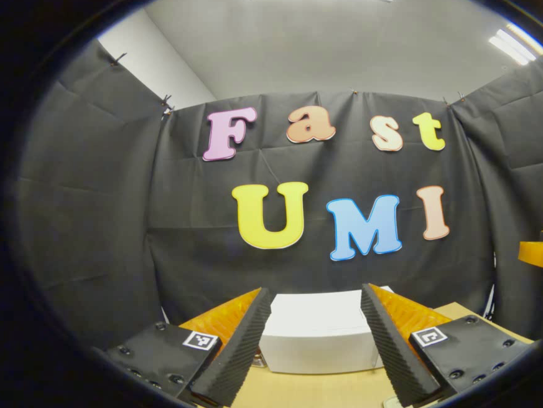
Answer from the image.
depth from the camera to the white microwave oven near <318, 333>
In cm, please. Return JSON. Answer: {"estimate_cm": 39.0}
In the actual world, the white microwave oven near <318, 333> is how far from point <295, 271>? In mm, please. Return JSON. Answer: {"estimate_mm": 437}
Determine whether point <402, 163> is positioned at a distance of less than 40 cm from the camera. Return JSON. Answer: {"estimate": false}
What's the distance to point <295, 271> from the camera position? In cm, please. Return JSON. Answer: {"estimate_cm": 82.6}
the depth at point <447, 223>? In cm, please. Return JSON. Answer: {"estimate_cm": 72.5}
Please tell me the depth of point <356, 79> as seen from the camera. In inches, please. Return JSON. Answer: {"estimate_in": 66.3}
